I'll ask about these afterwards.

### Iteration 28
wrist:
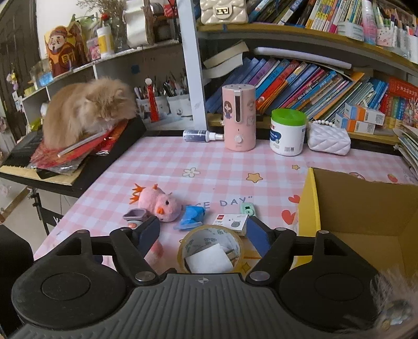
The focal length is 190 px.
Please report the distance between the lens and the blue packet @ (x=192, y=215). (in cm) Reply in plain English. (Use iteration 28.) Maybe 30.9 centimeters.
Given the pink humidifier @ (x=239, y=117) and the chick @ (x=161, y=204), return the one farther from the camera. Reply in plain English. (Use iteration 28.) The pink humidifier is farther.

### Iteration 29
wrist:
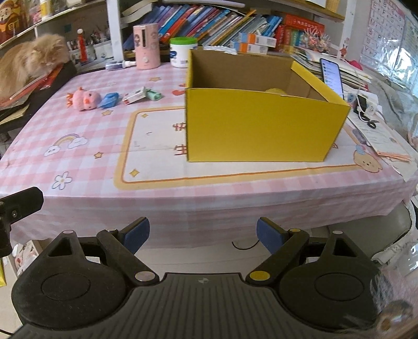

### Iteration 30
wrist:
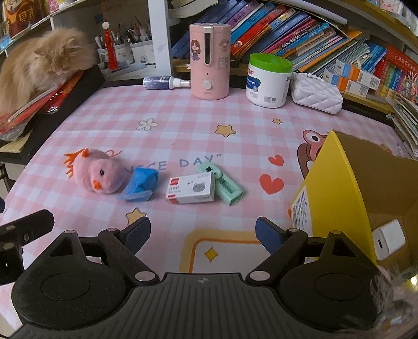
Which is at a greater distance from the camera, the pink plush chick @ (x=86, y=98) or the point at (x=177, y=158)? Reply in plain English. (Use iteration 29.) I'd go with the pink plush chick @ (x=86, y=98).

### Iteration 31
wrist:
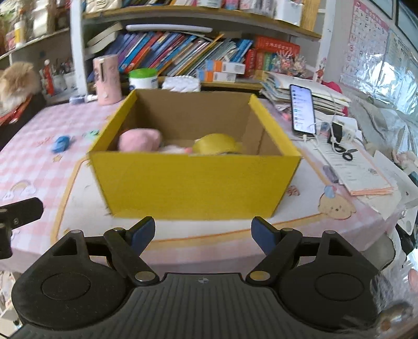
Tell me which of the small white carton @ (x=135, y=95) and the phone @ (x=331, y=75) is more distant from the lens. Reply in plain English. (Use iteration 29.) The phone is the more distant one.

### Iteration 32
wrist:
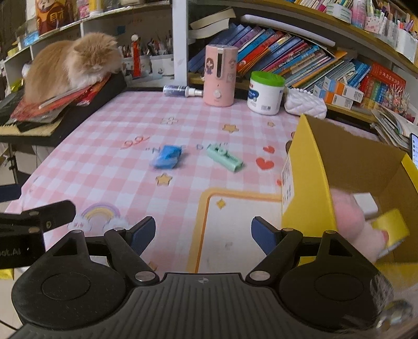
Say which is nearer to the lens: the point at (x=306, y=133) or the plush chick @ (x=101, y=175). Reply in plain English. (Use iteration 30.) Pretty sure it's the plush chick @ (x=101, y=175).
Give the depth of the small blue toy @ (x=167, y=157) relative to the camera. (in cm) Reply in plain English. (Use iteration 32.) 31.2 centimeters, roughly.
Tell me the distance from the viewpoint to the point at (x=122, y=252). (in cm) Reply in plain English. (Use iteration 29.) Roughly 6.9 centimeters from the viewpoint.
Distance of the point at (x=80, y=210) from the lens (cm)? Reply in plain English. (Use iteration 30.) I'd say 22.7 centimeters.
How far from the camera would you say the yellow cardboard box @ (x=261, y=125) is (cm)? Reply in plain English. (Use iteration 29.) The depth is 24.7 centimeters.
